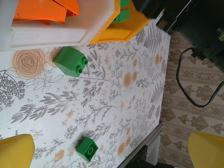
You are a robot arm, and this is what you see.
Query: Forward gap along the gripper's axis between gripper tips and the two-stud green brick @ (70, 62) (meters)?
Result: That'd be 0.137 m.
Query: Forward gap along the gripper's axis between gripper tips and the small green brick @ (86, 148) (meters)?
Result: That'd be 0.131 m.
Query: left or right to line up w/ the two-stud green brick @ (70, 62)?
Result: Left!
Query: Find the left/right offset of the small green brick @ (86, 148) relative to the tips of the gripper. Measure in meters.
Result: Something like 0.040 m left.
